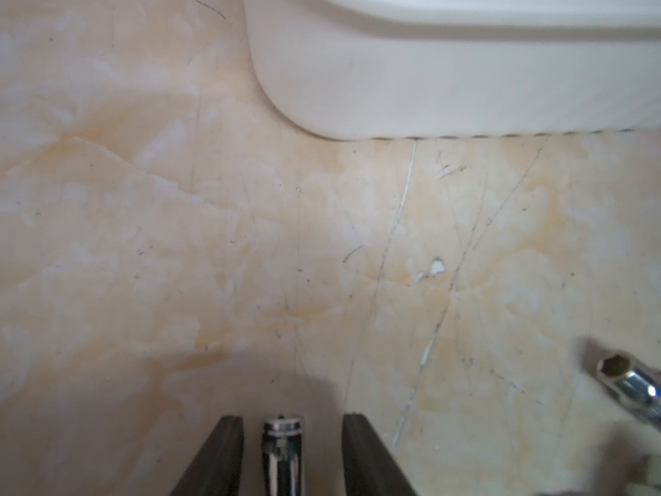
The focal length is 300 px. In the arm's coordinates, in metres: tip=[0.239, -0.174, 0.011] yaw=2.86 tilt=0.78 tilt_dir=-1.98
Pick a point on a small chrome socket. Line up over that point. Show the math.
Small chrome socket: at (284, 459)
Spot straight below the gripper: (291, 431)
Offset right in the picture ~ -0.003 m
Offset up in the picture ~ -0.007 m
Picture right, in the arm's axes = (cos(yaw), sin(yaw)) = (cos(2.86), sin(2.86)) = (-0.961, 0.278)
Picture up, in the arm's axes = (-sin(yaw), cos(yaw)) = (-0.278, -0.961)
Move = offset right * picture right + offset up * picture up = -0.003 * (-0.961, 0.278) + (-0.007) * (-0.278, -0.961) = (0.005, 0.006) m
New position = tip + move = (0.239, -0.174) + (0.005, 0.006) = (0.244, -0.168) m
Distance to move = sqrt(0.005**2 + 0.006**2) = 0.008 m
Already lined up (within 0.02 m)? 0.008 < 0.02, so yes
